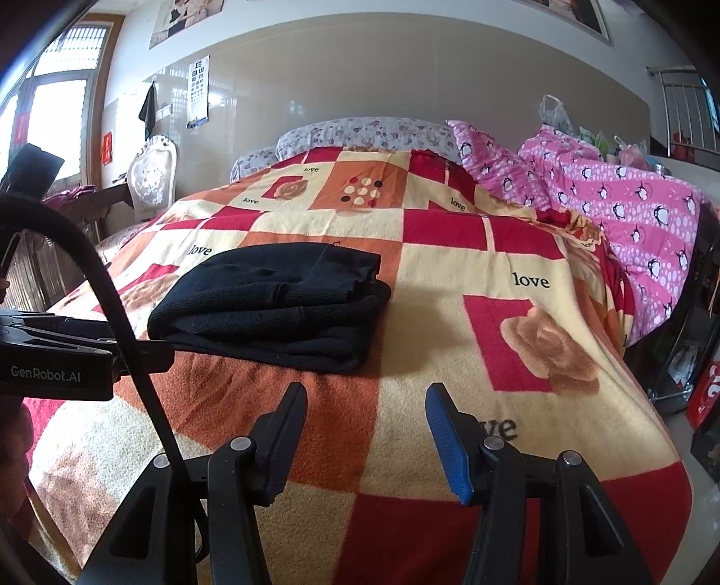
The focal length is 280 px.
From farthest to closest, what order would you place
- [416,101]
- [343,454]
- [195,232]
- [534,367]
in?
[416,101] > [195,232] > [534,367] > [343,454]

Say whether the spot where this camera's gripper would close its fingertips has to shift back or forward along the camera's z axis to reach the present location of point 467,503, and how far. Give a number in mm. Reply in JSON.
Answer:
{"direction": "back", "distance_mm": 68}

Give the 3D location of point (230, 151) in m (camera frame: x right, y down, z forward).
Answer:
(-0.775, -0.985, 1.277)

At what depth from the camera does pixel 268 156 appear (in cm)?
102.4

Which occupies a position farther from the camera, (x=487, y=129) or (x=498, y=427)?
(x=487, y=129)

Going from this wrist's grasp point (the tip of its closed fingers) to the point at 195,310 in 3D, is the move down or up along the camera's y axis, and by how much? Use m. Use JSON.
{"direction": "up", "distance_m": 0.043}

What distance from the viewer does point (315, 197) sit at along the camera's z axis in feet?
2.508

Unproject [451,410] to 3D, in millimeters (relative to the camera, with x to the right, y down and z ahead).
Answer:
(32, 33, 94)

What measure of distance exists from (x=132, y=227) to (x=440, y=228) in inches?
65.76

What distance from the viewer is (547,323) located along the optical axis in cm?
24.3

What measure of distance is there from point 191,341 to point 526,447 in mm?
253

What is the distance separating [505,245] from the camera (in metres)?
0.363

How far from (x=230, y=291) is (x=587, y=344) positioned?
1.043 ft

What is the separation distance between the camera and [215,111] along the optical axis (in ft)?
3.780

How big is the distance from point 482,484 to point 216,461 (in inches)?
2.97

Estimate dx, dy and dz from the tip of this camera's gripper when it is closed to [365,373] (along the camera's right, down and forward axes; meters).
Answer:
(0.001, 0.002, 0.065)

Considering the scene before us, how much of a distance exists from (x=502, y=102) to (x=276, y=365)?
5.236 ft

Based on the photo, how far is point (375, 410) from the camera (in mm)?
165

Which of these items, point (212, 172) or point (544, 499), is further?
point (212, 172)

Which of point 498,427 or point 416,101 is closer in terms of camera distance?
point 498,427

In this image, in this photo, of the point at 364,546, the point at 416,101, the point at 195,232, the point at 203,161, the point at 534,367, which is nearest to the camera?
the point at 364,546

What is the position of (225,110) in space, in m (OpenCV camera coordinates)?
(-0.814, -1.245, 1.148)

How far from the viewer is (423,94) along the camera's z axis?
1019 millimetres

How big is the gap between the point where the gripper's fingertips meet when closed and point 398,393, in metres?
0.055

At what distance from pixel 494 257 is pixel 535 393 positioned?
24.1 centimetres

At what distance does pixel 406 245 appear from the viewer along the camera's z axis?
0.378 meters

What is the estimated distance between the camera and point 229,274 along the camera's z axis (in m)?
0.215
